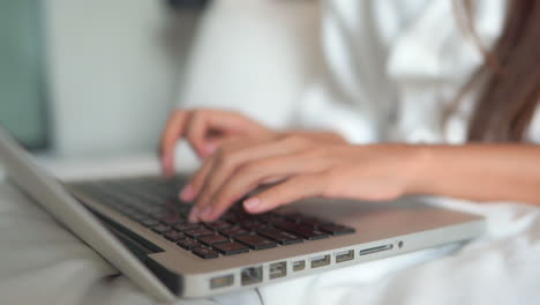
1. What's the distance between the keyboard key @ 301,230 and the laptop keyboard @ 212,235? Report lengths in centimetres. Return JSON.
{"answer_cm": 5.9}
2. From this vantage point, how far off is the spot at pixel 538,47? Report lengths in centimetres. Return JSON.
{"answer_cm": 69.4}
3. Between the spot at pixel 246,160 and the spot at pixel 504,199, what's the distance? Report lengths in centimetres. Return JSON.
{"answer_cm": 21.5}
